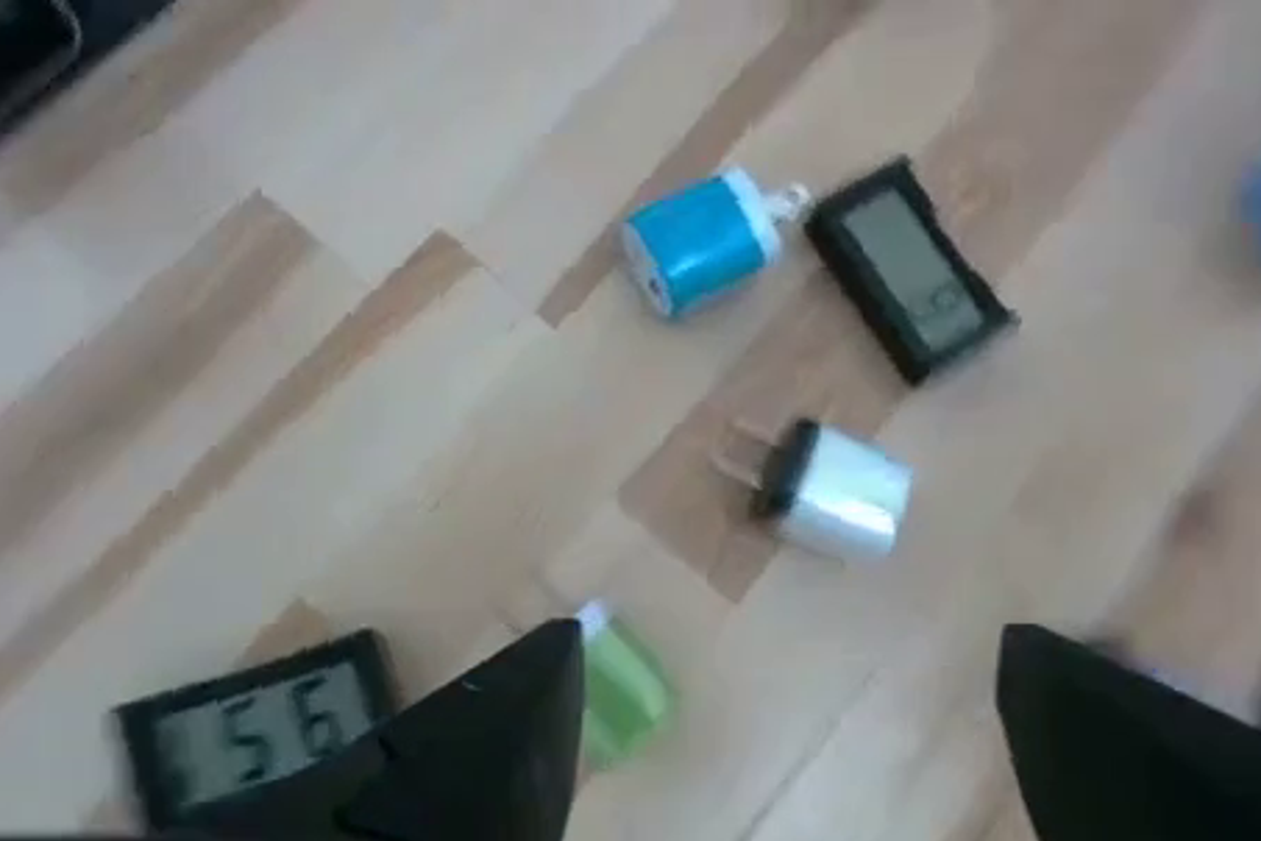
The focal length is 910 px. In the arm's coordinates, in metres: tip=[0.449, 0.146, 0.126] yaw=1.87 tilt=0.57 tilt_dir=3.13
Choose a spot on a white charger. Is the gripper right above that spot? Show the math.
White charger: pixel (830, 488)
Going straight down, the gripper lands at: (651, 663)
Offset right in the picture ~ 0.042 m
Offset up in the picture ~ 0.044 m
Picture right, in the arm's axes = (cos(yaw), sin(yaw)) = (cos(1.87), sin(1.87)) = (-0.295, 0.956)
Picture up, in the arm's axes = (-sin(yaw), cos(yaw)) = (-0.956, -0.295)
Move = offset right * picture right + offset up * picture up = 0.042 * (-0.295, 0.956) + 0.044 * (-0.956, -0.295) = (-0.054, 0.027) m
New position = tip + move = (0.449, 0.146) + (-0.054, 0.027) = (0.395, 0.173) m
Distance to move = sqrt((-0.054)**2 + 0.027**2) = 0.060 m
Lined up (within 0.02 m)? 0.060 >= 0.02, so no
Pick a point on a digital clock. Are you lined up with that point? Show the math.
Digital clock: pixel (263, 731)
Going straight down, the gripper lands at: (651, 663)
Offset right in the picture ~ -0.095 m
Offset up in the picture ~ -0.017 m
Picture right, in the arm's axes = (cos(yaw), sin(yaw)) = (cos(1.87), sin(1.87)) = (-0.295, 0.956)
Picture up, in the arm's axes = (-sin(yaw), cos(yaw)) = (-0.956, -0.295)
Move = offset right * picture right + offset up * picture up = -0.095 * (-0.295, 0.956) + (-0.017) * (-0.956, -0.295) = (0.044, -0.086) m
New position = tip + move = (0.449, 0.146) + (0.044, -0.086) = (0.493, 0.060) m
Distance to move = sqrt(0.044**2 + (-0.086)**2) = 0.097 m
Lined up (within 0.02 m)? 0.097 >= 0.02, so no
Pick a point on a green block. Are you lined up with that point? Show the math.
Green block: pixel (616, 692)
Going straight down, the gripper lands at: (651, 663)
Offset right in the picture ~ -0.010 m
Offset up in the picture ~ -0.007 m
Picture right, in the arm's axes = (cos(yaw), sin(yaw)) = (cos(1.87), sin(1.87)) = (-0.295, 0.956)
Picture up, in the arm's axes = (-sin(yaw), cos(yaw)) = (-0.956, -0.295)
Move = offset right * picture right + offset up * picture up = -0.010 * (-0.295, 0.956) + (-0.007) * (-0.956, -0.295) = (0.010, -0.007) m
New position = tip + move = (0.449, 0.146) + (0.010, -0.007) = (0.459, 0.139) m
Distance to move = sqrt(0.010**2 + (-0.007)**2) = 0.012 m
Lined up (within 0.02 m)? 0.012 < 0.02, so yes
